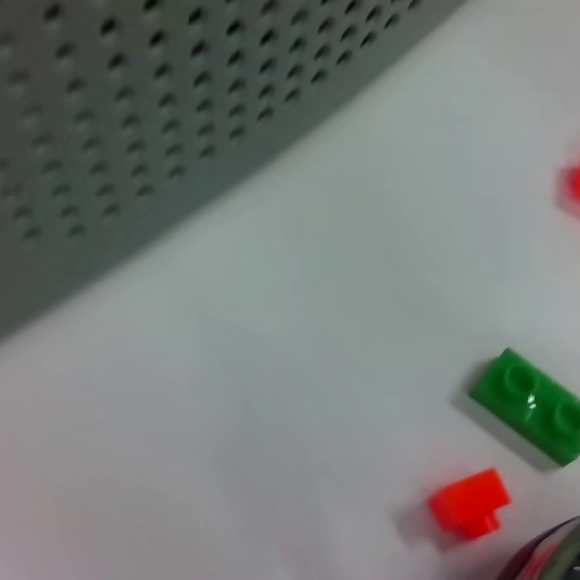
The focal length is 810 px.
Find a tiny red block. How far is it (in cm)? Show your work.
Location: (468, 504)
Edges: (435, 522), (507, 493)
Span in pixels = √((507 - 435)² + (522 - 493)²) = 78 px
Actual span ≈ 2.1 cm
Depth = focal length · actual span / span in pixels = 810 · 2.1 / 78 = 21.8 cm
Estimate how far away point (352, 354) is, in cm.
24.1
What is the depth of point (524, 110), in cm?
28.3
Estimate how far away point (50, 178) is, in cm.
18.3
